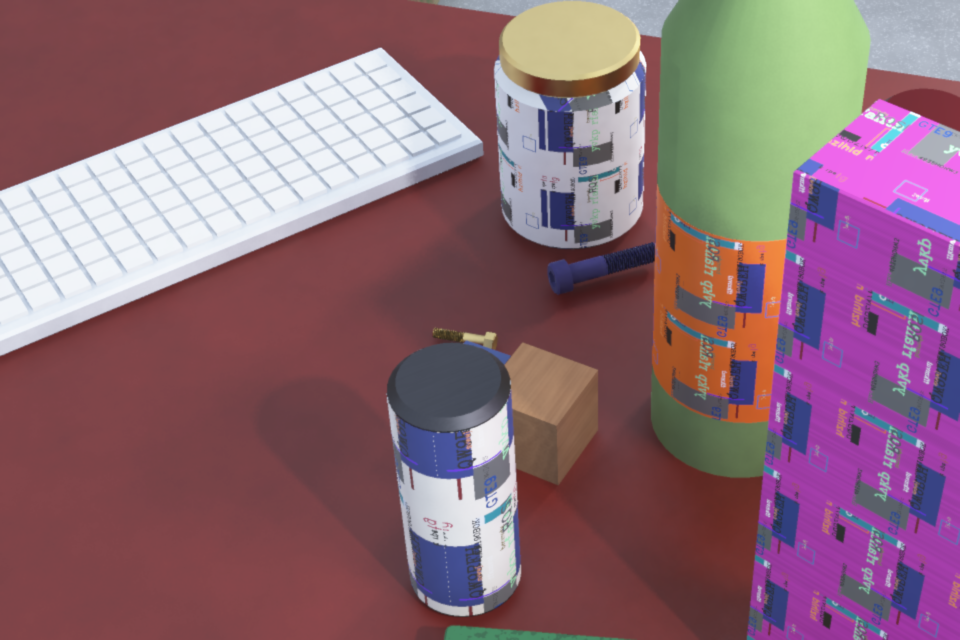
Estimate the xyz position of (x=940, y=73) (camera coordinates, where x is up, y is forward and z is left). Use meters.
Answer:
(0.371, 2.458, -0.694)

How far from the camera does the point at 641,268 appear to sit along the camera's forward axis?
37.04 inches

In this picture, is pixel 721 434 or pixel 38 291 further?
pixel 38 291

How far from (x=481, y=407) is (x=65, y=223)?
395 mm

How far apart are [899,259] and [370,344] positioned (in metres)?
0.430

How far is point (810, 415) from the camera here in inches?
23.49

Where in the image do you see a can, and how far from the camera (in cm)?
(456,477), 69.5 cm

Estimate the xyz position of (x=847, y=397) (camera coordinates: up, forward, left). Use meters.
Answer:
(-0.027, 0.577, -0.130)

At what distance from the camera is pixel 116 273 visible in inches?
36.82

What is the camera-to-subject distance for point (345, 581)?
78.5cm

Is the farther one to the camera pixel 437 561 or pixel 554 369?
pixel 554 369

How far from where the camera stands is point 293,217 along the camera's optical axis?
97.1 centimetres

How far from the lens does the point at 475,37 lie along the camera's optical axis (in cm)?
112.7

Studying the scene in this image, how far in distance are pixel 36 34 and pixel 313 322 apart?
15.08 inches

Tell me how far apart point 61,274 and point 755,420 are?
0.409 m

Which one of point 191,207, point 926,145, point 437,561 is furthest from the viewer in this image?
point 191,207

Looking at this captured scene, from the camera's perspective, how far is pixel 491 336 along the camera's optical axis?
0.892 m

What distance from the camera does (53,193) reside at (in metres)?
0.996
